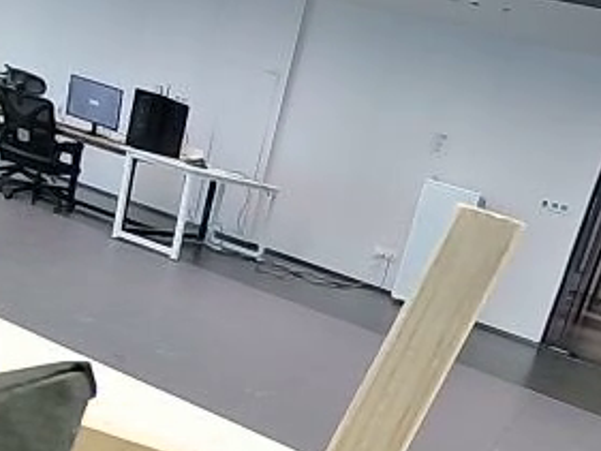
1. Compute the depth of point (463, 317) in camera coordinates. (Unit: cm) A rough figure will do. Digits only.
15
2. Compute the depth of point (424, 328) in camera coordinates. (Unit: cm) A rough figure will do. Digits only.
15
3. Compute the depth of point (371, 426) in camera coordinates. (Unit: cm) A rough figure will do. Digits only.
15
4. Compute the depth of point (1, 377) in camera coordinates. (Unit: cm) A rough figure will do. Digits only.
9
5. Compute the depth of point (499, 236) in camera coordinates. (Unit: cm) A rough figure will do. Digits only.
14
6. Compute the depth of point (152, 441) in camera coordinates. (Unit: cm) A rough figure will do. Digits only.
18
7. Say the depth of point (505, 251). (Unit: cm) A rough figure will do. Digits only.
14
